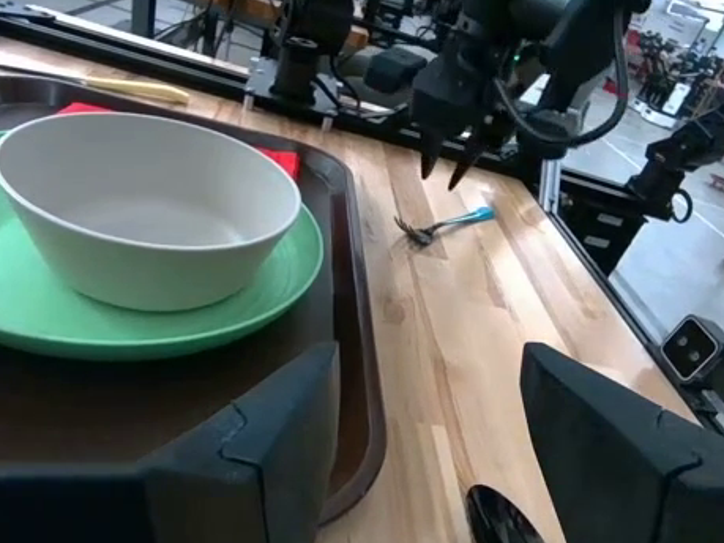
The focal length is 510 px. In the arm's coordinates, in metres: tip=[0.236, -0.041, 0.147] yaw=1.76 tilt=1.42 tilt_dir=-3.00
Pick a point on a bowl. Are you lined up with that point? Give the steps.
Bowl: pixel (158, 205)
Spot straight below the gripper: below the picture
Error right in the picture ~ -0.161 m
Error up in the picture ~ 0.282 m
Picture right, in the arm's axes = (cos(yaw), sin(yaw)) = (cos(1.76), sin(1.76)) = (-0.188, 0.982)
Picture up, in the arm's axes = (-sin(yaw), cos(yaw)) = (-0.982, -0.188)
Move = error right * picture right + error up * picture up = -0.161 * (-0.188, 0.982) + 0.282 * (-0.982, -0.188) = (-0.247, -0.211) m
Target = tip + move = (0.236, -0.041) + (-0.247, -0.211) = (-0.011, -0.252) m
Distance to move = sqrt((-0.247)**2 + (-0.211)**2) = 0.325 m
Lined up (within 0.02 m)? 0.325 >= 0.02, so no
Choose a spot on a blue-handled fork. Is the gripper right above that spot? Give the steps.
Blue-handled fork: pixel (421, 235)
Spot straight below the gripper: below the picture
Error right in the picture ~ 0.062 m
Error up in the picture ~ 0.398 m
Picture right, in the arm's axes = (cos(yaw), sin(yaw)) = (cos(1.76), sin(1.76)) = (-0.188, 0.982)
Picture up, in the arm's axes = (-sin(yaw), cos(yaw)) = (-0.982, -0.188)
Move = error right * picture right + error up * picture up = 0.062 * (-0.188, 0.982) + 0.398 * (-0.982, -0.188) = (-0.402, -0.014) m
Target = tip + move = (0.236, -0.041) + (-0.402, -0.014) = (-0.166, -0.055) m
Distance to move = sqrt((-0.402)**2 + (-0.014)**2) = 0.402 m
Lined up (within 0.02 m)? 0.402 >= 0.02, so no
